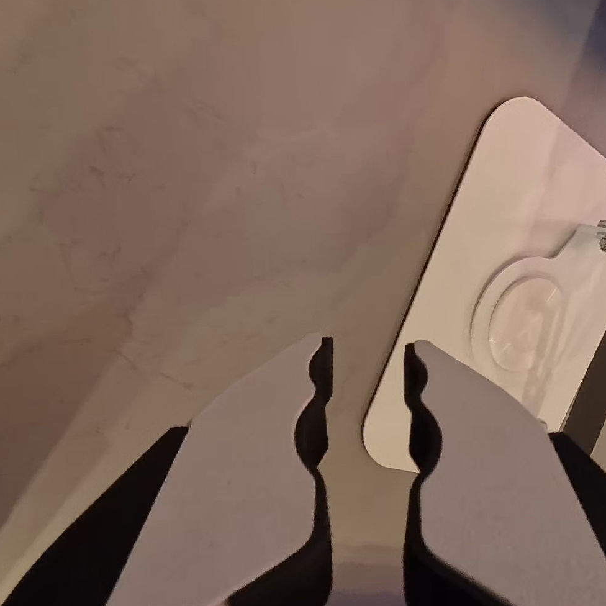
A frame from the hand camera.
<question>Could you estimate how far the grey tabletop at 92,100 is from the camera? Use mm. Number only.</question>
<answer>214</answer>
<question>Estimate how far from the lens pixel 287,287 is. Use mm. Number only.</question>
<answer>255</answer>
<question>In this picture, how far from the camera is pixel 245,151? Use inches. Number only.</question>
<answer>9.3</answer>
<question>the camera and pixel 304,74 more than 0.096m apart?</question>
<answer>Yes</answer>
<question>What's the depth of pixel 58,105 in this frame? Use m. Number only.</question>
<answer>0.211</answer>
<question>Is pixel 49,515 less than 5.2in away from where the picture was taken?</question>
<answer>No</answer>
